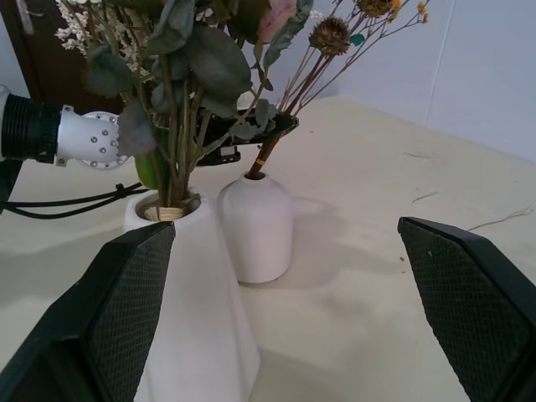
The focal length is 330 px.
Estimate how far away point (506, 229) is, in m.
0.392
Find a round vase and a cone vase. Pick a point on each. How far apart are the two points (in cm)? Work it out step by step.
Round vase: pixel (255, 226), depth ≈ 27.6 cm
Cone vase: pixel (202, 343), depth ≈ 16.3 cm
Gap in the image plane ≈ 5.5 cm
Depth gap = 27.6 - 16.3 = 11.3 cm
Straight-line distance = sqrt(gap in the image plane^2 + depth gap^2) = sqrt(5.5^2 + 11.3^2) = 12.6 cm
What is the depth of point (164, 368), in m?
0.169
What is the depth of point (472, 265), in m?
0.069
